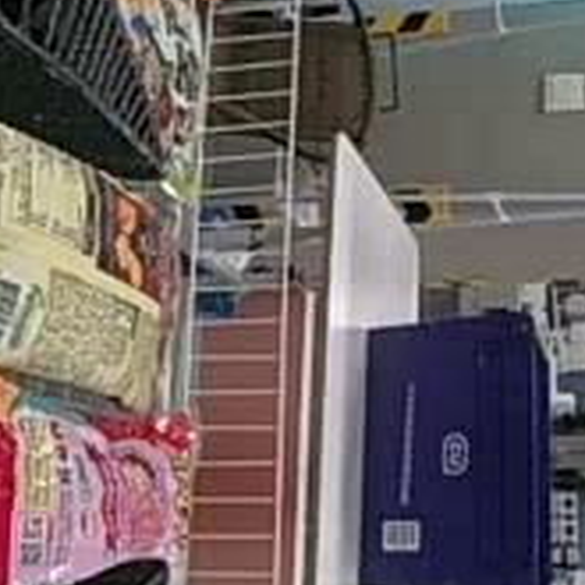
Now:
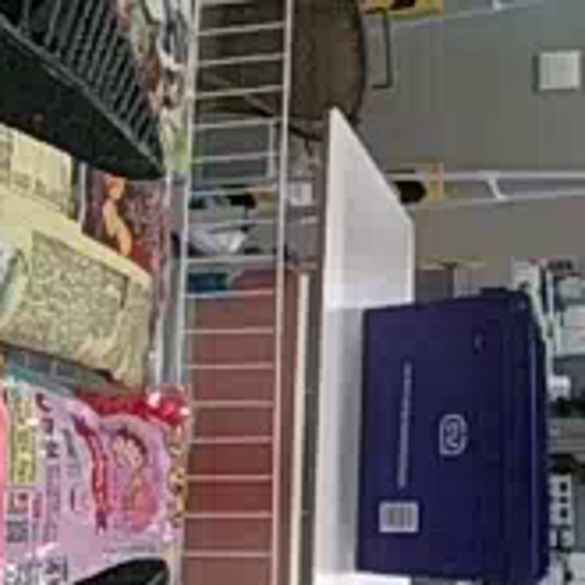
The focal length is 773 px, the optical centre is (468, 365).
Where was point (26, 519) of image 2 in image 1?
[40, 542]
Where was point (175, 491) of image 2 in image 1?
[181, 513]
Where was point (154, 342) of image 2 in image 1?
[162, 368]
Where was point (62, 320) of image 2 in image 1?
[75, 351]
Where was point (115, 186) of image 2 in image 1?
[127, 220]
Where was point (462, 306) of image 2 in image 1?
[465, 327]
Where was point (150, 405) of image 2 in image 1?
[158, 430]
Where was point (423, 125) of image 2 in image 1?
[429, 147]
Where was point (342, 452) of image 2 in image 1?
[345, 470]
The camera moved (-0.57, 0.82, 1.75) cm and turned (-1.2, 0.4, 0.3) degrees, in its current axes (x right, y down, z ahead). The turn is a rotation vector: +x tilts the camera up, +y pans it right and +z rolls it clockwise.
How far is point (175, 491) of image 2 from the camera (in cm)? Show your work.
Same point in image 1: (181, 513)
Lens distortion: small
Corrected for the turn = (181, 513) rotated by (1.2, -0.4, -0.3) degrees = (177, 498)
Disparity in y = 498 - 491 = 7 px, too small to triangulate
Depth by eye ≈ 48.2 cm
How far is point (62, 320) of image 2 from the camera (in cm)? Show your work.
Same point in image 1: (75, 351)
Lens distortion: small
Corrected for the turn = (75, 351) rotated by (1.2, -0.4, -0.3) degrees = (68, 337)
Disparity in y = 337 - 320 = 17 px
Pixels from centre = 337 - 365 = -28 px
Depth = (focal length × move down - pixels from centre × move ahead) / disparity = (773 × 0.82 - (-28) × 1.75) / 17 = (633.86 - (-49)) / 17 = 682.86 / 17 = 40.2 cm
